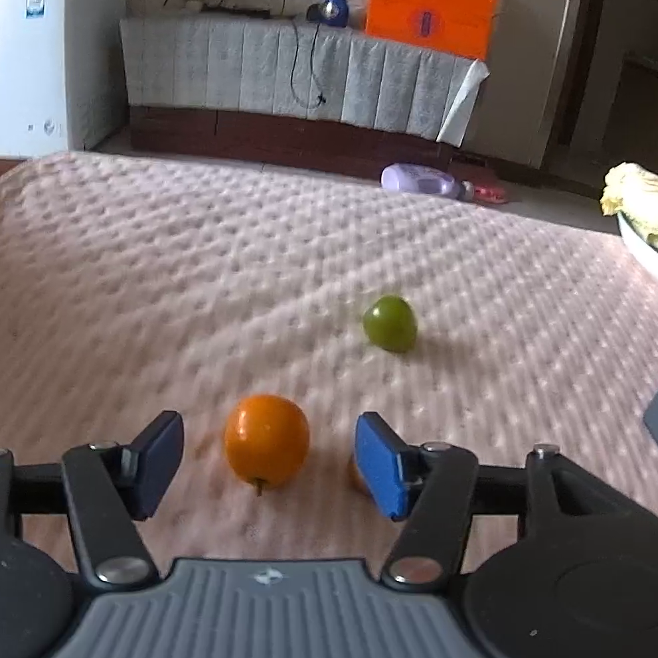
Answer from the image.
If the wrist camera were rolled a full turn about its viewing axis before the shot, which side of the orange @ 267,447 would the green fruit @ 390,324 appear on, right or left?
right
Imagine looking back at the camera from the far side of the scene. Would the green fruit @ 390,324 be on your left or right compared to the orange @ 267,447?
left
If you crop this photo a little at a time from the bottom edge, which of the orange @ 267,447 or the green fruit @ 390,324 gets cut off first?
the orange
